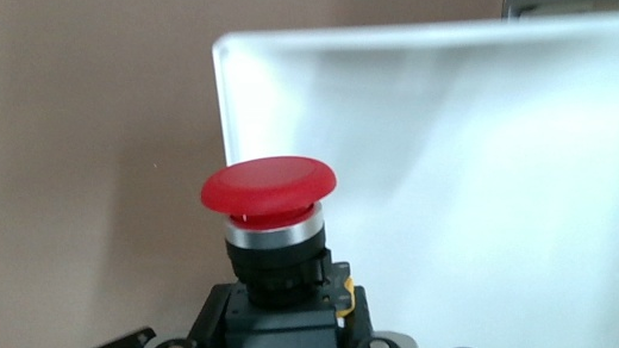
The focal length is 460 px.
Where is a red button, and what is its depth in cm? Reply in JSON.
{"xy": [272, 192], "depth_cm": 13.2}
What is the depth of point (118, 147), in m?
0.361
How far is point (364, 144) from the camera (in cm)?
24.5
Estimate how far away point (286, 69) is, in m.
0.223
